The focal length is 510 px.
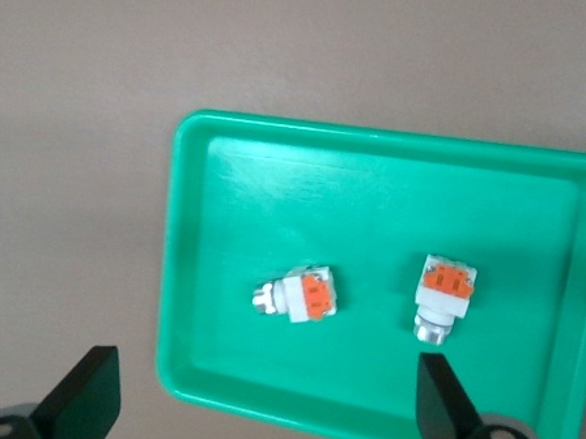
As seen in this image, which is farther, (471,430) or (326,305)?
(326,305)

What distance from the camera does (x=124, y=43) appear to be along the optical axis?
433 mm

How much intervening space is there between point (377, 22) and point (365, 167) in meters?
0.112

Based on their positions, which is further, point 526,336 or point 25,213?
point 25,213

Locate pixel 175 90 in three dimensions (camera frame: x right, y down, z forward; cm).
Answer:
(-10.0, -11.0, 42.8)

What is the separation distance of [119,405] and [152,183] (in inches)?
12.23

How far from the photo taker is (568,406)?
0.371 m

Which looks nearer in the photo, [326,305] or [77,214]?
[326,305]

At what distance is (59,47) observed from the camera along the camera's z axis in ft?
1.469

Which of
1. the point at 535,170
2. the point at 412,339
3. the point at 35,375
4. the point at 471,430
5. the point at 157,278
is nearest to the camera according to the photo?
the point at 471,430

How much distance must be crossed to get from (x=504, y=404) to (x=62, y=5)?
50.3 cm

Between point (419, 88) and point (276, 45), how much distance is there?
119 millimetres

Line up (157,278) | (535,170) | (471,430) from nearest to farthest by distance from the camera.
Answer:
(471,430), (535,170), (157,278)

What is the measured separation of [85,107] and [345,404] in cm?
34.6

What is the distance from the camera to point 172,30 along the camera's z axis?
0.421 metres

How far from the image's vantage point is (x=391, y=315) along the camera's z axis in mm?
416

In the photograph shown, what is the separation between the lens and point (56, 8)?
17.41 inches

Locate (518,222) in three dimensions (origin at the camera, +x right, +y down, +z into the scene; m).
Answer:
(0.170, 0.002, 0.380)

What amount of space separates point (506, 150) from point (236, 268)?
9.35 inches

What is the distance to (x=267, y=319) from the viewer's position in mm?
444

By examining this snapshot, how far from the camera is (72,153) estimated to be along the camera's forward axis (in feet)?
1.515

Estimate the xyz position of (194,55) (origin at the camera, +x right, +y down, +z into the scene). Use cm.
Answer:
(-8.3, -13.8, 41.9)

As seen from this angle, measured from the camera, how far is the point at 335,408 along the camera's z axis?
43.5 cm
